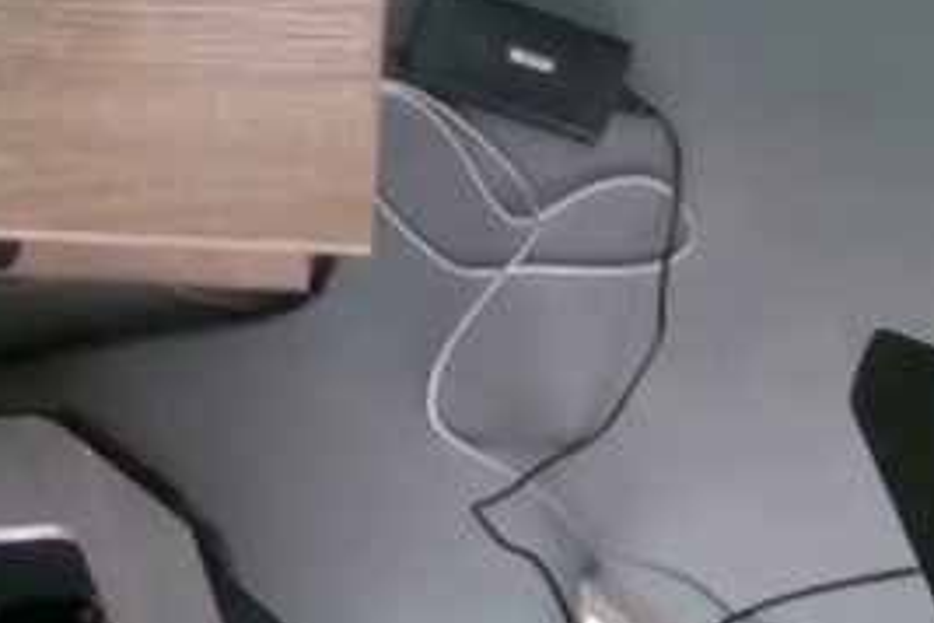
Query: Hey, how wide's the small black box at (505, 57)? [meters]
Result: 0.096
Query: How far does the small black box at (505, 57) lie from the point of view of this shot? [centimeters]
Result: 108.0
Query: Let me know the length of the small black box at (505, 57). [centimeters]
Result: 21.2
